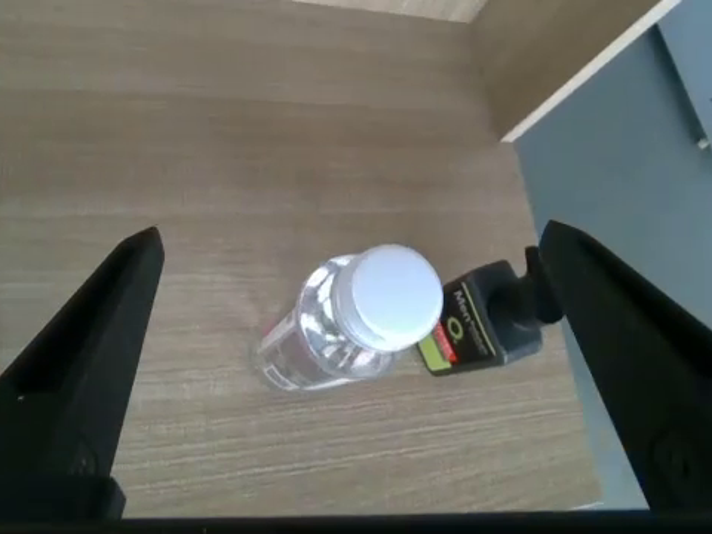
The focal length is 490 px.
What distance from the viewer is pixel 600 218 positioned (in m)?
1.524

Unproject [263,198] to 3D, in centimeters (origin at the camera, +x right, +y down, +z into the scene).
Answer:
(-7.7, -5.6, 38.9)

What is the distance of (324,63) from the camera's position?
46.1 cm

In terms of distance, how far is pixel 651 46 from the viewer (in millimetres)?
1802

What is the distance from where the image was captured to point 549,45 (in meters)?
0.454

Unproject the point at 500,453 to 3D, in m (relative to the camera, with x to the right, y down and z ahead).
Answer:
(0.112, 0.146, 0.391)

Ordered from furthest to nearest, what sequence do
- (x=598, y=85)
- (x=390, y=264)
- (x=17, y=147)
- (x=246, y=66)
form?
(x=598, y=85), (x=246, y=66), (x=17, y=147), (x=390, y=264)

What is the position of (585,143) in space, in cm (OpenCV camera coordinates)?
(71.2, -38.9, 158.5)

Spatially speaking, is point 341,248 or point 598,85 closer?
point 341,248

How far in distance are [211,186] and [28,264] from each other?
14.1 cm

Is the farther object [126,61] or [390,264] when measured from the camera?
[126,61]

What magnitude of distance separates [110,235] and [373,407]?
232 millimetres

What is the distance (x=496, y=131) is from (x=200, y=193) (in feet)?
0.998

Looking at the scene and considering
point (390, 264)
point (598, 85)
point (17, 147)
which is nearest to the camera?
point (390, 264)

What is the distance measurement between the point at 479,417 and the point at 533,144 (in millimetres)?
1297

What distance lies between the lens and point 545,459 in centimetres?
40.3

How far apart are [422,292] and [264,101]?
306 mm

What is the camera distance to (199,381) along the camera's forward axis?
32.8 centimetres

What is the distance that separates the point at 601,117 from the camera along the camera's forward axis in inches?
64.44

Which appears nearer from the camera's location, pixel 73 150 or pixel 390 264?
pixel 390 264

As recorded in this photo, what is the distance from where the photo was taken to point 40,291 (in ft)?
1.009

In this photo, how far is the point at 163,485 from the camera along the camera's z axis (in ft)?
0.991

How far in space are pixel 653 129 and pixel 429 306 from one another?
1.857 metres
